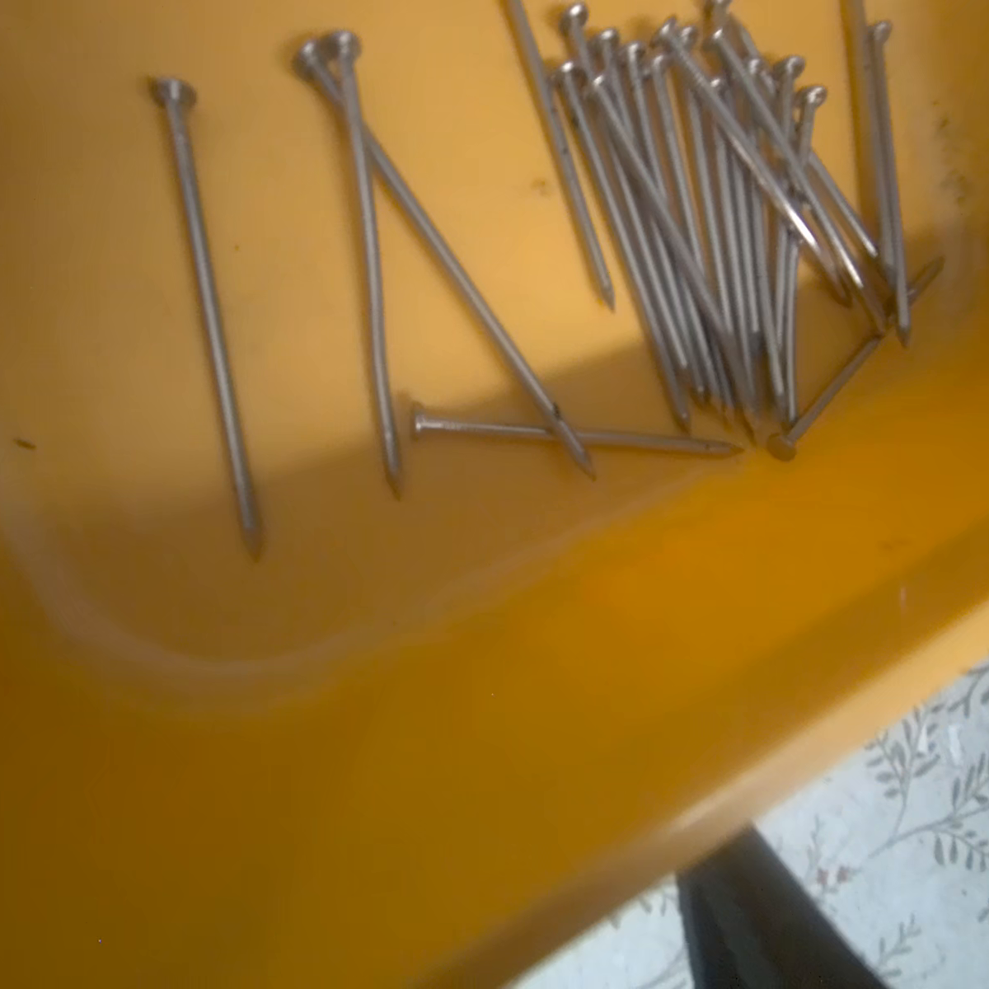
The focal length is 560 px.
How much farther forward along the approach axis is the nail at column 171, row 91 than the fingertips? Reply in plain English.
Moving straight along its axis, the tool tip reaches the level of the nail at column 171, row 91 after 5 centimeters.
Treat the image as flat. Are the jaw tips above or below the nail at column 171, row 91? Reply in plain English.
The jaw tips appear below the nail at column 171, row 91 in the image.
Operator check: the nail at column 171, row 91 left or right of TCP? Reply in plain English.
For alignment with the nail at column 171, row 91, the direction of travel is left.
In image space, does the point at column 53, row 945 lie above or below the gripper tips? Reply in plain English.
In the picture, the point at column 53, row 945 is below the gripper tips.
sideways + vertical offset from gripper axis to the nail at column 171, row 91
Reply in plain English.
In the tool frame, pointing the fingers straight at the nail at column 171, row 91 calls for a shift of 6 centimeters to the left and 10 centimeters up.
